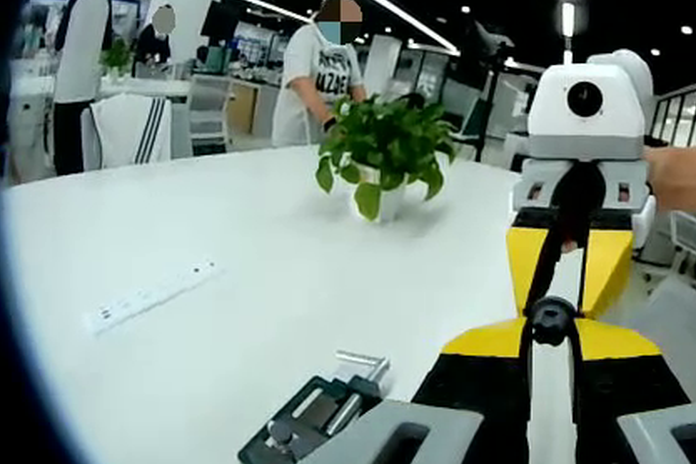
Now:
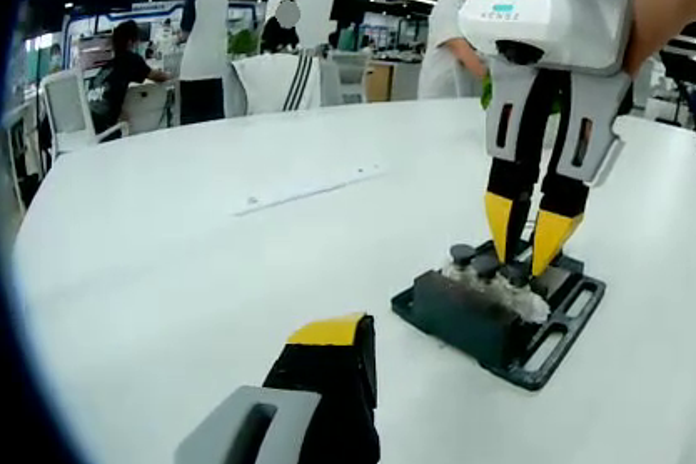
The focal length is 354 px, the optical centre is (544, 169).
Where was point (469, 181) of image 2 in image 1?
[300, 279]
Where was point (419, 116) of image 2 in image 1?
[268, 175]
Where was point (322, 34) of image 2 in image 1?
[192, 48]
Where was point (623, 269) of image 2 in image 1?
hidden
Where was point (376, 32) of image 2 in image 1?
[248, 45]
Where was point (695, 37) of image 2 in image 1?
hidden
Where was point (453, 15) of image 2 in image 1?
[310, 53]
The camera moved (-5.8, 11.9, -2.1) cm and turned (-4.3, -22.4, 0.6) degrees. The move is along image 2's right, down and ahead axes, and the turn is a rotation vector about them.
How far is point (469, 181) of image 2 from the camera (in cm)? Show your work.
In image 1: (300, 279)
Lens distortion: too large to triangulate
Depth by eye ≈ 58.1 cm
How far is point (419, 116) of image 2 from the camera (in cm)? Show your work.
In image 1: (268, 175)
Lens distortion: too large to triangulate
Depth by eye ≈ 105.1 cm
